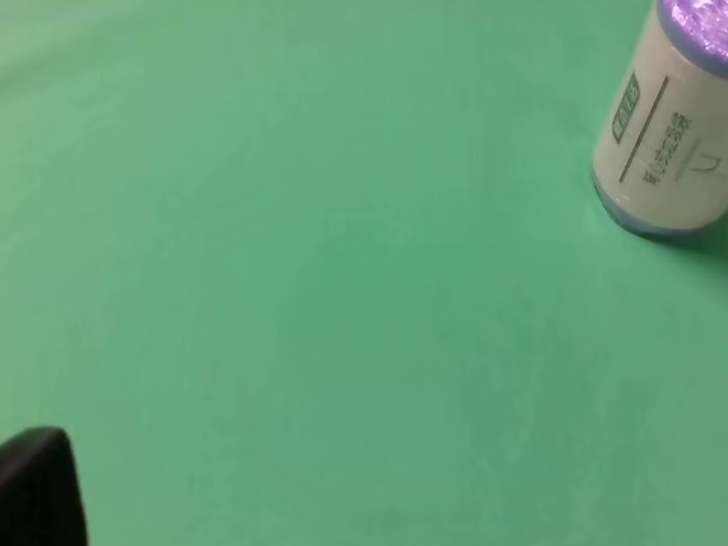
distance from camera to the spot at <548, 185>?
Depth: 41.9cm.
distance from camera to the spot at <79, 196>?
Depth: 41.3cm.
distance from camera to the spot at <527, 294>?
Depth: 39.2cm.
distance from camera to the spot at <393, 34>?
Depth: 46.2cm.
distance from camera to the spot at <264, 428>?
Depth: 36.3cm.
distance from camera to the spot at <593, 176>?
Depth: 41.7cm.
